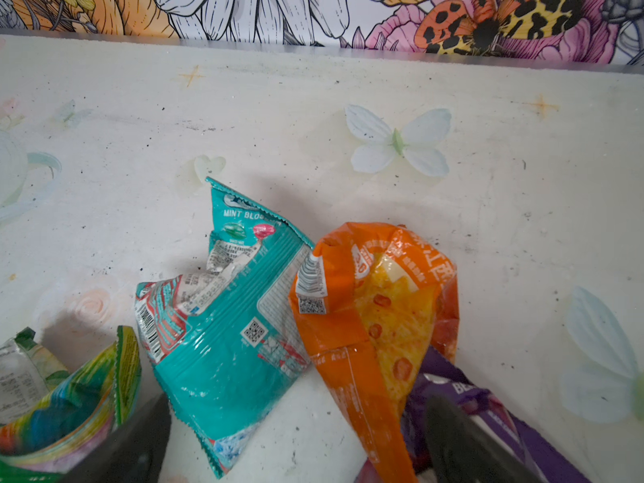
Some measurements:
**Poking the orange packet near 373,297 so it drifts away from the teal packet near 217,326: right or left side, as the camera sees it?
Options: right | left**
left

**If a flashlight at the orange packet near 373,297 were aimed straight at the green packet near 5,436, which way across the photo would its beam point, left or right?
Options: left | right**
left

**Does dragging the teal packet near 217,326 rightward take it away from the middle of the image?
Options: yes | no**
no

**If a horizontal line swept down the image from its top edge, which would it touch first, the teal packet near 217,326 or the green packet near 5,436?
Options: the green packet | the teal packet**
the teal packet

